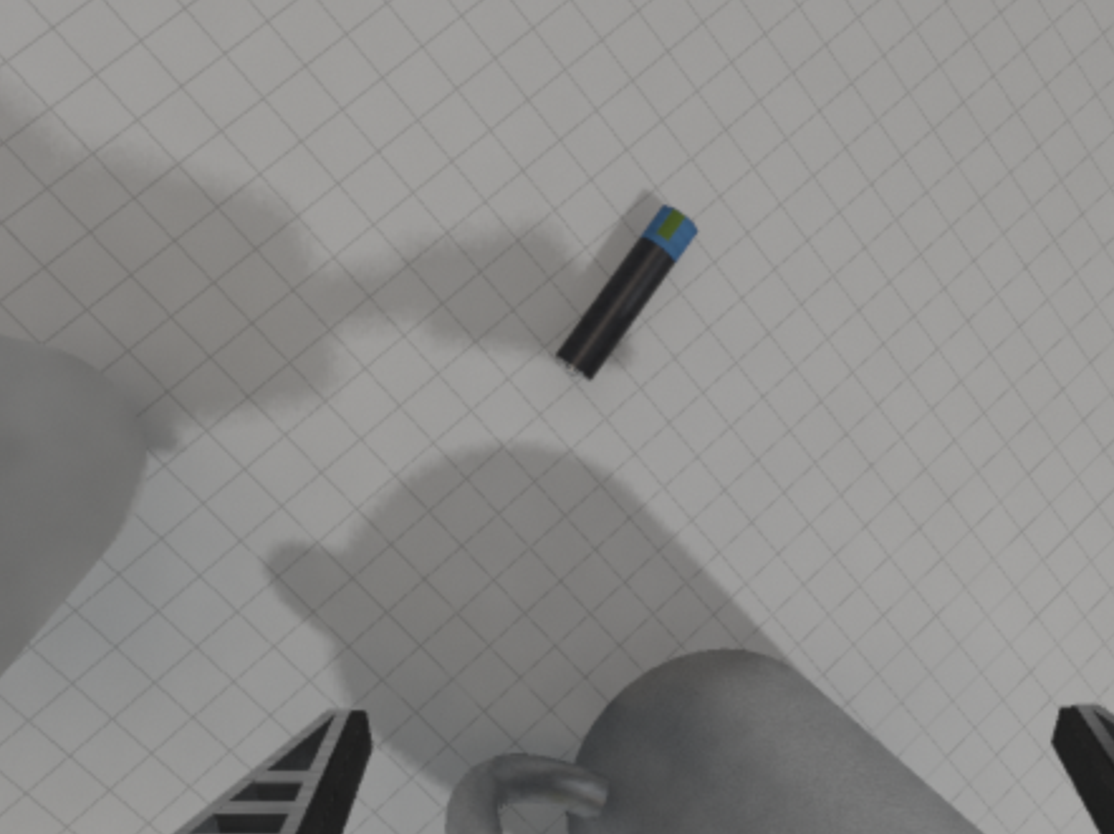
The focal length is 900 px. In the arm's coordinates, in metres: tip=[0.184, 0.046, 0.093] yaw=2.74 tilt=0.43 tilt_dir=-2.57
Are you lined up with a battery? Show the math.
Battery: at (627, 291)
Where the gripper would land: (602, 581)
Error right in the picture ~ 0.005 m
Error up in the picture ~ 0.070 m
Picture right, in the arm's axes = (cos(yaw), sin(yaw)) = (cos(2.74), sin(2.74)) = (-0.920, 0.391)
Picture up, in the arm's axes = (-sin(yaw), cos(yaw)) = (-0.391, -0.920)
Move = error right * picture right + error up * picture up = 0.005 * (-0.920, 0.391) + 0.070 * (-0.391, -0.920) = (-0.032, -0.062) m
Target = tip + move = (0.184, 0.046) + (-0.032, -0.062) = (0.152, -0.016) m
Length of the move = sqrt((-0.032)**2 + (-0.062)**2) = 0.070 m
Lined up (within 0.02 m)? 0.070 >= 0.02, so no
